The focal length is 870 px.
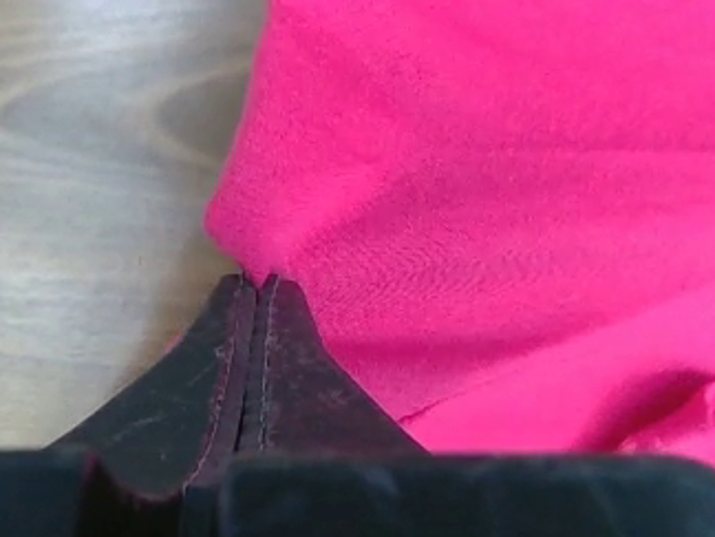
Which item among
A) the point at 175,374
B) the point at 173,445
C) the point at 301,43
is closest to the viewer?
the point at 173,445

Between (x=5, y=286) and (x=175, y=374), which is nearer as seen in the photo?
(x=175, y=374)

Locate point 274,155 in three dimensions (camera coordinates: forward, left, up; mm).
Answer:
(193, 19, 25)

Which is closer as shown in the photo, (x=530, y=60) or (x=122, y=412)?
(x=122, y=412)

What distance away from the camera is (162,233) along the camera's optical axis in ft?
0.656

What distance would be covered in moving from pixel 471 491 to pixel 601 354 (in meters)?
0.194

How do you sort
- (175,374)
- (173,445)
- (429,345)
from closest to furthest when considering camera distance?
1. (173,445)
2. (175,374)
3. (429,345)

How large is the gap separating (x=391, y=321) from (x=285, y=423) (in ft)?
0.402

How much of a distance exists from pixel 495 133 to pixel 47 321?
0.115 metres

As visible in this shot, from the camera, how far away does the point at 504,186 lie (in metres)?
0.203

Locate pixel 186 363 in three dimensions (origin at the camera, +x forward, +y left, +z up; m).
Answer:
(0.101, 0.020, -0.011)

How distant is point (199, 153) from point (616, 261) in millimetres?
102

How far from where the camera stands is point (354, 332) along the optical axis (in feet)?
0.675

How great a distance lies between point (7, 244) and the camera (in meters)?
0.196

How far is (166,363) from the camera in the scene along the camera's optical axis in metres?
0.101

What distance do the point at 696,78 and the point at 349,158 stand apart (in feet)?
0.268

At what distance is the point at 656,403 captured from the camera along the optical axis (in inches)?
8.98

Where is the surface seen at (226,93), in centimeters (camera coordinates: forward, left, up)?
(18.9, 2.9, 3.9)

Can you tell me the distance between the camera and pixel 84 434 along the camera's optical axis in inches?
3.24

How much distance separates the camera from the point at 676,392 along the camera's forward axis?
0.228m

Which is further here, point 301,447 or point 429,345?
point 429,345

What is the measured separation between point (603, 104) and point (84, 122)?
118 mm

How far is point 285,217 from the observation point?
0.643 ft
